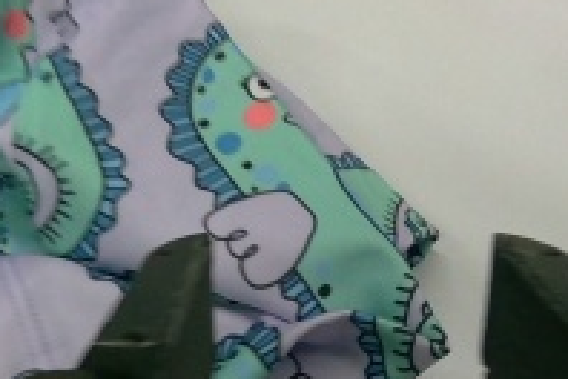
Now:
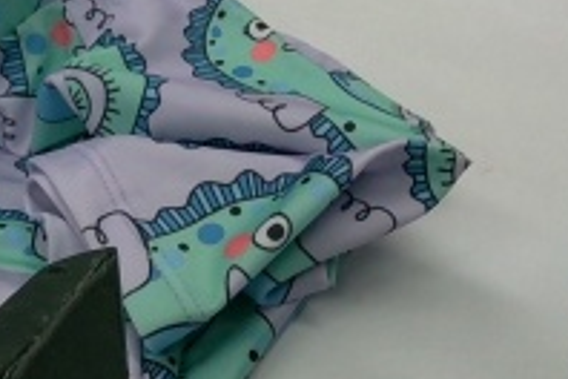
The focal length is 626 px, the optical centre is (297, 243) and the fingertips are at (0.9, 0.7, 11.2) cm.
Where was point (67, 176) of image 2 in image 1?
out of view
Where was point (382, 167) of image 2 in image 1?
[330, 341]
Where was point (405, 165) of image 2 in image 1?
[360, 339]
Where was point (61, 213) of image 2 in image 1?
out of view
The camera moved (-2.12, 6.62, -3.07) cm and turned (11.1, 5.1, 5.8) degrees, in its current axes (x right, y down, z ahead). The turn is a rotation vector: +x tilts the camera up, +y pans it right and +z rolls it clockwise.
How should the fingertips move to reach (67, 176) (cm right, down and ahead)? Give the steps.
Match in image 1: out of view, so can't triangulate
Estimated depth ≈ 15.6 cm
Right of the camera = (x - centre x) × depth / focal length = (67 - 297) × 15.6 / 626 = -5.7 cm
Down from the camera = (y - centre y) × depth / focal length = (176 - 243) × 15.6 / 626 = -1.7 cm
From the fingertips = (right, down, depth) - fingertips = (-5.7, -1.7, 15.6) - (0.9, 0.7, 11.2) = (-6.6, -2.4, 4.4) cm
Between the fingers? no
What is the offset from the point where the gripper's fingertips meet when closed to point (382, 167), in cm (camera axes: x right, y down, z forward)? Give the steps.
Match in image 1: (330, 341)
Lens distortion: small
With the camera's turn undone = (330, 341) rotated by (-11.1, -5.1, -5.8) degrees = (291, 469)
Disparity in y = 469 - 167 = 302 px
Pixels from centre = 469 - 243 = 226 px
Depth = (focal length × move down - pixels from centre × move ahead) / disparity = (626 × 6.62 - 226 × (-3.07)) / 302 = (4144.12 - (-693.82)) / 302 = 4837.94 / 302 = 16.0 cm
Right of the camera = (x - centre x) × depth / focal length = (382 - 297) × 16.0 / 626 = 2.2 cm
Down from the camera = (y - centre y) × depth / focal length = (167 - 243) × 16.0 / 626 = -1.9 cm
From the fingertips = (right, down, depth) - fingertips = (2.2, -1.9, 16.0) - (0.9, 0.7, 11.2) = (1.3, -2.6, 4.8) cm
Between the fingers? no
